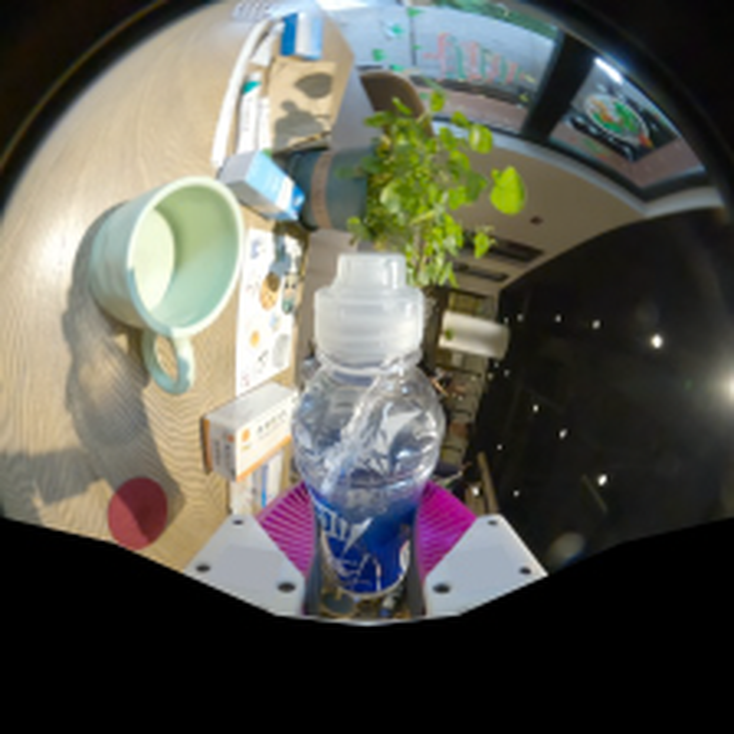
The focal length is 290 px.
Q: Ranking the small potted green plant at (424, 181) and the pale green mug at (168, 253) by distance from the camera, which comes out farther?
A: The small potted green plant.
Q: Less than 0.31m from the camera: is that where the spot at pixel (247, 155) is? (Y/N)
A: Y.
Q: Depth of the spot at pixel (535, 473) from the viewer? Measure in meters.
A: 3.467m.
